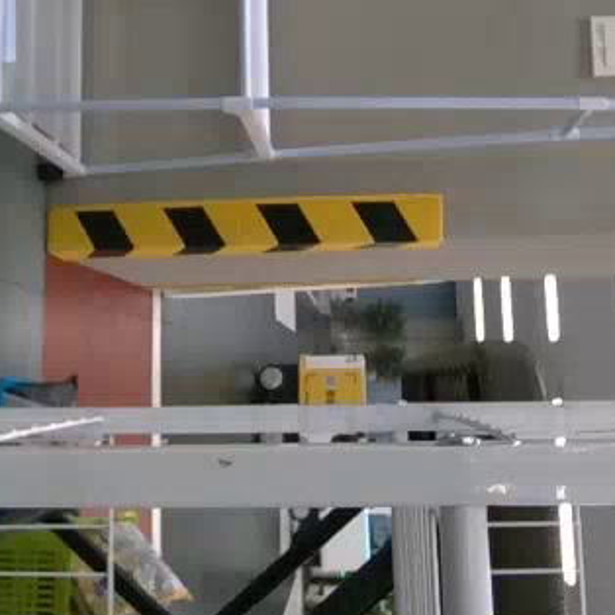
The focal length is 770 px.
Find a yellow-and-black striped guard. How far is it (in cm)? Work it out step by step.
Pixel: (247, 226)
Endpoints: (245, 201), (246, 253)
Size in the image = sqrt((246 - 245)**2 + (253 - 201)**2) = 52 px
Actual size ~ 10.7 cm
Distance = focal length * actual size / size in the image = 770 * 10.7 / 52 = 158.4 cm
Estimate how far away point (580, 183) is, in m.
1.455
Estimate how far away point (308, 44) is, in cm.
157.9
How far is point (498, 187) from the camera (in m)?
1.476
